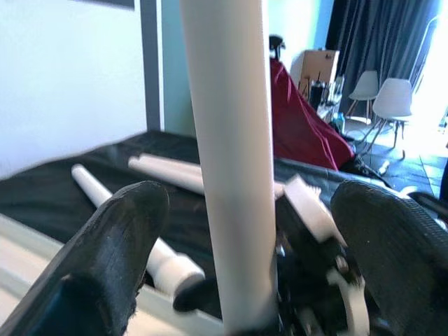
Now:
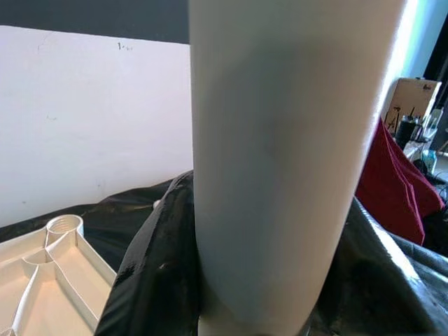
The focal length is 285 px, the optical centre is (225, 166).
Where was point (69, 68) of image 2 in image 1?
out of view
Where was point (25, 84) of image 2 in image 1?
out of view
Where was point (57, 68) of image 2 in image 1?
out of view
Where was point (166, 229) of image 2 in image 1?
on the gripper
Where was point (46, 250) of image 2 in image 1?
out of view
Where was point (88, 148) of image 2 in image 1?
out of view
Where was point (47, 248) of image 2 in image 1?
out of view
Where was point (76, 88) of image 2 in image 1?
out of view
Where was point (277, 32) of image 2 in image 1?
out of view
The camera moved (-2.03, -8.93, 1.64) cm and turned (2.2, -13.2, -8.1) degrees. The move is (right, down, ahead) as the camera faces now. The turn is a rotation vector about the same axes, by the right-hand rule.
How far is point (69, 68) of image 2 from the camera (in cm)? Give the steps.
Match in image 1: out of view, so can't triangulate
Estimated depth ≈ 57.6 cm
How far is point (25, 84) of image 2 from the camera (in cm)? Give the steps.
Match in image 1: out of view, so can't triangulate
Estimated depth ≈ 52.9 cm
